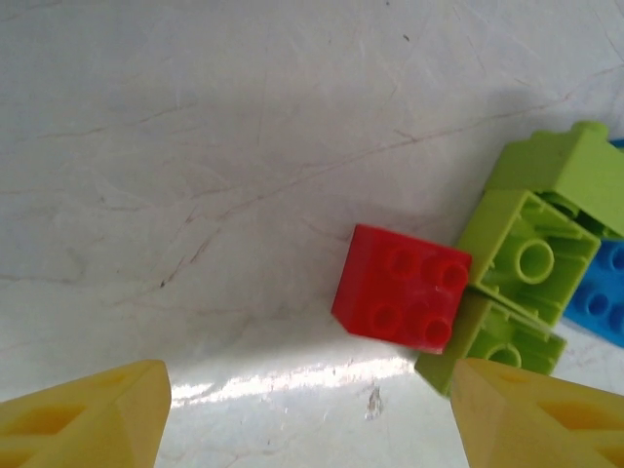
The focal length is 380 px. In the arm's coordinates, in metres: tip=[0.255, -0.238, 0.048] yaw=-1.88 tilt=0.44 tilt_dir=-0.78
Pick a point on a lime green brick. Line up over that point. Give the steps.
Lime green brick: pixel (526, 255)
Spot straight below the gripper: (287, 337)
Offset right in the image ≈ 0.072 m
Offset up in the image ≈ 0.026 m
Image right, in the arm's axes = (cos(yaw), sin(yaw)) = (cos(-1.88), sin(-1.88)) = (-0.304, -0.953)
Image up, in the arm's axes = (-sin(yaw), cos(yaw)) = (0.953, -0.304)
Move = offset right * image right + offset up * image up = 0.072 * (-0.304, -0.953) + 0.026 * (0.953, -0.304) = (0.003, -0.077) m
Goal = tip + move = (0.255, -0.238) + (0.003, -0.077) = (0.258, -0.315) m
Distance to move = sqrt(0.003^2 + (-0.077)^2) = 0.077 m
Lined up already (within 0.02 m)? 0.077 >= 0.02, so no
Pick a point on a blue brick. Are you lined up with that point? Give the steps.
Blue brick: pixel (600, 297)
Spot straight below the gripper: (287, 337)
Offset right in the image ≈ 0.096 m
Offset up in the image ≈ 0.013 m
Image right, in the arm's axes = (cos(yaw), sin(yaw)) = (cos(-1.88), sin(-1.88)) = (-0.304, -0.953)
Image up, in the arm's axes = (-sin(yaw), cos(yaw)) = (0.953, -0.304)
Move = offset right * image right + offset up * image up = 0.096 * (-0.304, -0.953) + 0.013 * (0.953, -0.304) = (-0.017, -0.095) m
Goal = tip + move = (0.255, -0.238) + (-0.017, -0.095) = (0.238, -0.333) m
Distance to move = sqrt((-0.017)^2 + (-0.095)^2) = 0.097 m
Lined up (within 0.02 m)? 0.097 >= 0.02, so no
